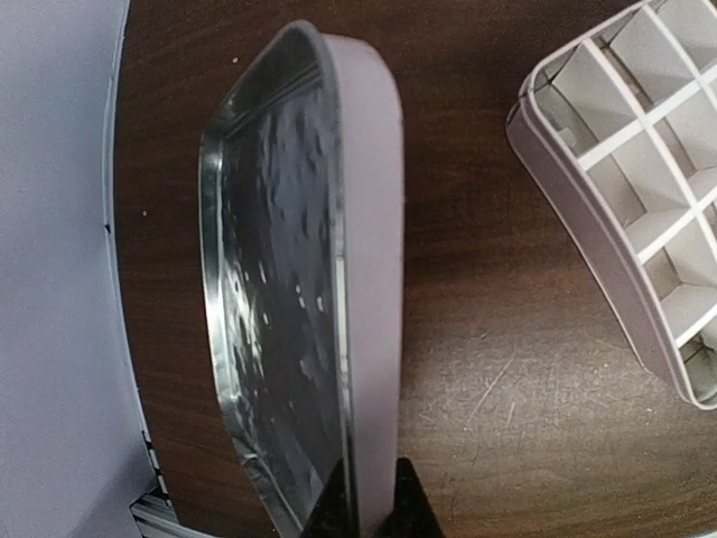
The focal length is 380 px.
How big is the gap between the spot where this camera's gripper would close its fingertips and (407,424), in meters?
0.126

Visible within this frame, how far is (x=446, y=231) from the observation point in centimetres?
19.6

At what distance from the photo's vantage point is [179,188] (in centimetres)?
22.6

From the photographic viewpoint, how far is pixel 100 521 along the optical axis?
23.8 centimetres

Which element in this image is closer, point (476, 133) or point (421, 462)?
point (476, 133)

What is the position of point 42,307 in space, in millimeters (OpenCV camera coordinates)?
(-250, 21, 214)

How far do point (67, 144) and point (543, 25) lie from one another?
0.361 meters

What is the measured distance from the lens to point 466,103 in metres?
0.185

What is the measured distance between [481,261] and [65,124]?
1.111ft

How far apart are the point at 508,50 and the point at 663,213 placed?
12.1 centimetres

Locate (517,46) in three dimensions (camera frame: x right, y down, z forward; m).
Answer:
(0.084, -0.132, 0.174)

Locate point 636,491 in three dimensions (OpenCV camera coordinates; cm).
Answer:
(18.5, 14.6, 18.6)

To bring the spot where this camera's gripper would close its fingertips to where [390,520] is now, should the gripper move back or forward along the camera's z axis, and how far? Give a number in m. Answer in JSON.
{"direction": "back", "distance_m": 0.025}

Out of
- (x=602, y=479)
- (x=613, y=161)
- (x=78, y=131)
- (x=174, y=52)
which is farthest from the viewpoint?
(x=78, y=131)

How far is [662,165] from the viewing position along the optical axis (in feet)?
0.409

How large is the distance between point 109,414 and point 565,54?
40.8 cm

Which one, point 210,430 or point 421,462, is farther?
point 210,430

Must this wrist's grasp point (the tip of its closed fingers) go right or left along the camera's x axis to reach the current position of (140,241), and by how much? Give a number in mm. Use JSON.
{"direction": "left", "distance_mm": 166}

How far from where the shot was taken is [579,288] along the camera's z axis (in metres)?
0.184

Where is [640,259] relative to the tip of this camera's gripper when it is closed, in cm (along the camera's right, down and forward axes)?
(11.3, -6.2, 3.7)

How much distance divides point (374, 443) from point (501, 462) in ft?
0.601

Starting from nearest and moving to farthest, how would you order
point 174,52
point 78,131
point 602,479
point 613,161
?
point 613,161, point 602,479, point 174,52, point 78,131

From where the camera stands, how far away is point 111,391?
27.4 centimetres

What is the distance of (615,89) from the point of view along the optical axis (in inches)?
4.86

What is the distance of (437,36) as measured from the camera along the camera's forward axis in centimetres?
18.3

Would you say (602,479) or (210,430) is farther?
(210,430)

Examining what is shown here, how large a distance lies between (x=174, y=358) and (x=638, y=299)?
285 millimetres
